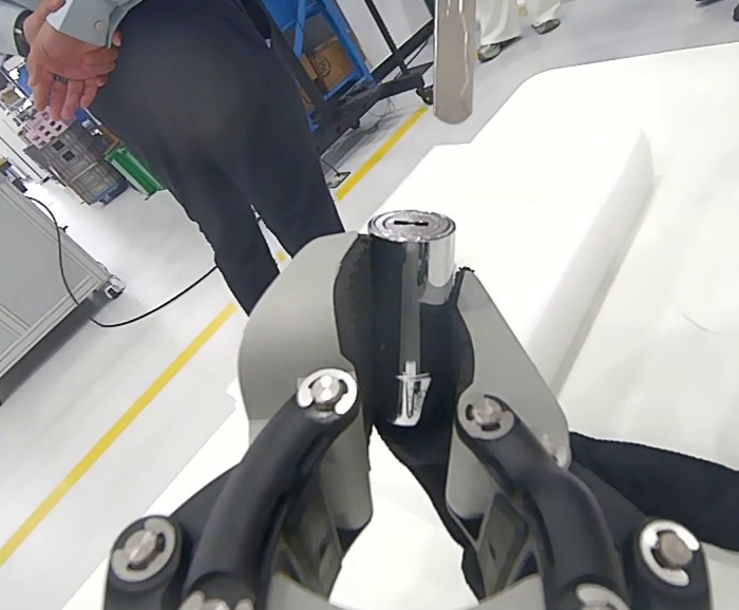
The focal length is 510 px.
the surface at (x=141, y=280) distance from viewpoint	3.0 m
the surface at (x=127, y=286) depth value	3.1 m
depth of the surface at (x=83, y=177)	5.4 m
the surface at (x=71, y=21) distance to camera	0.7 m
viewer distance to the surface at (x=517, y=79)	2.2 m
